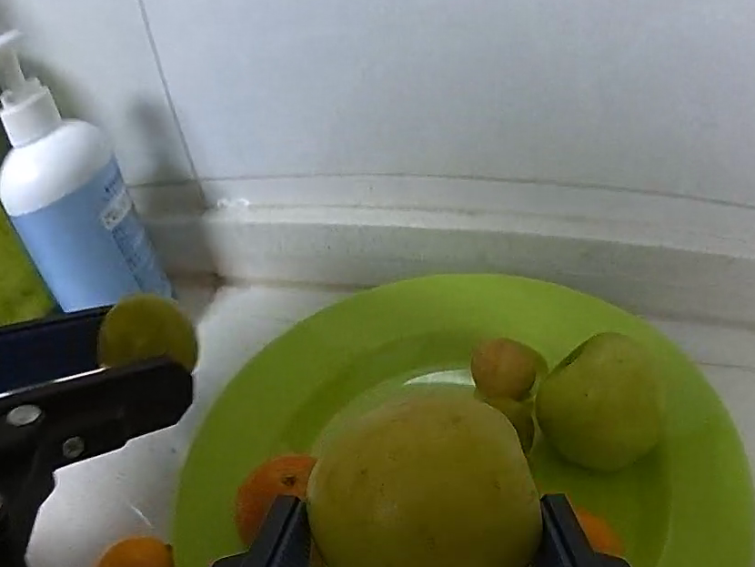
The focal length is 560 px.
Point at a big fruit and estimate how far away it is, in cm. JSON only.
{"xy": [425, 504], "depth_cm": 9.8}
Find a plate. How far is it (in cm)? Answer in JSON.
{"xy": [703, 530], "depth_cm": 17.5}
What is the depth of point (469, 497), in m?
0.10
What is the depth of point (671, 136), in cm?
21.5
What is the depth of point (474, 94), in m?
0.23
